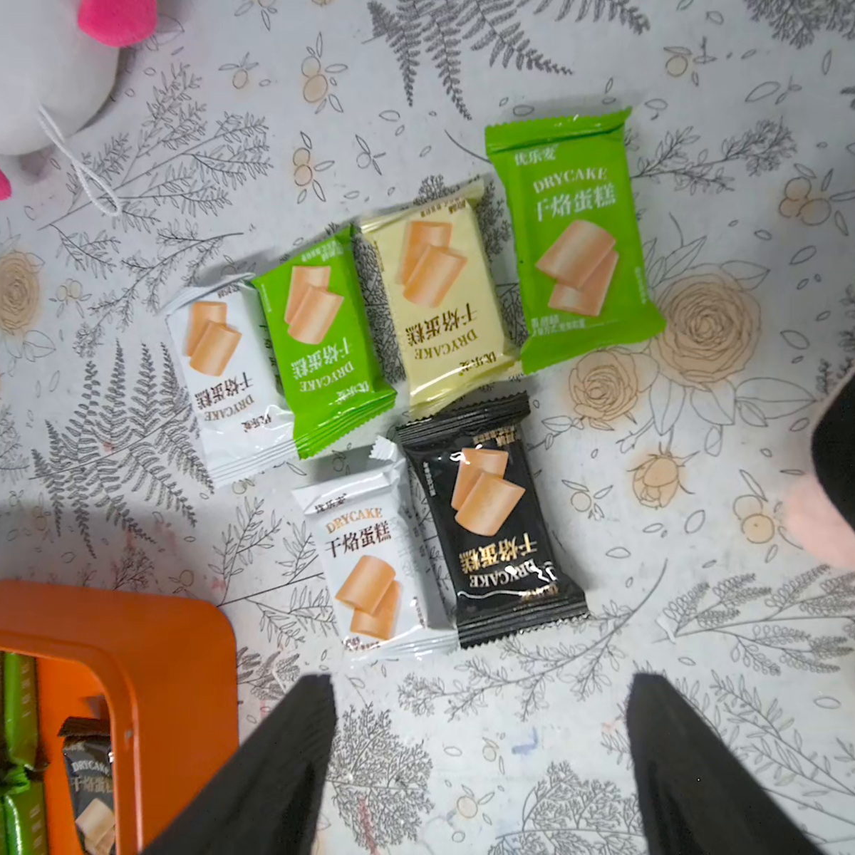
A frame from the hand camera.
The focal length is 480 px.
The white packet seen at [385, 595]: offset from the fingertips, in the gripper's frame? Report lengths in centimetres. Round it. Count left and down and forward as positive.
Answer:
(+4, +6, +9)
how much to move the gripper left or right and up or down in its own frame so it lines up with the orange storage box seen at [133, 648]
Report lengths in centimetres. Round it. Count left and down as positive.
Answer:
(+14, +8)
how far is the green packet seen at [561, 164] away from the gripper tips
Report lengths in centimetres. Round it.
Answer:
16
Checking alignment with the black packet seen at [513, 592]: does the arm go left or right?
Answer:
right
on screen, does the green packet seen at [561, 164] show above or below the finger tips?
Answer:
Above.
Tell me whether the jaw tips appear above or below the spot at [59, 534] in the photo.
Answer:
Below.
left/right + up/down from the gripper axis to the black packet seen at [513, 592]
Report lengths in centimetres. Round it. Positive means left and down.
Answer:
(-1, +5)
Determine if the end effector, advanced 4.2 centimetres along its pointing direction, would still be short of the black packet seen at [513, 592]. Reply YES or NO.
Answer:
YES.
